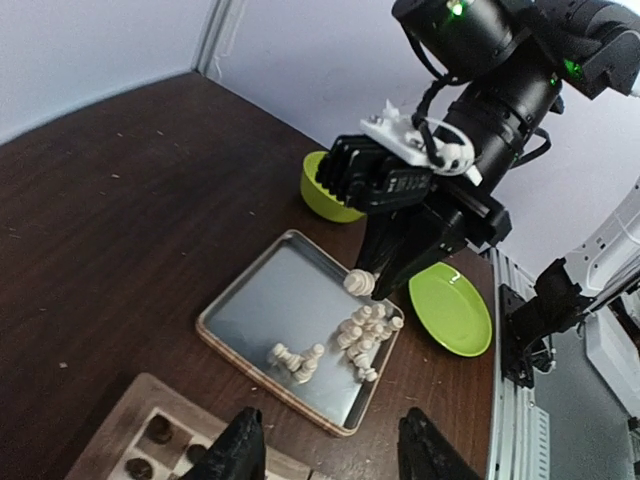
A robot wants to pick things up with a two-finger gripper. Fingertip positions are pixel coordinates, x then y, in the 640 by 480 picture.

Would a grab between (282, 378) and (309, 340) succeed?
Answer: Yes

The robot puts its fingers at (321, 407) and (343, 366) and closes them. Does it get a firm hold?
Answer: No

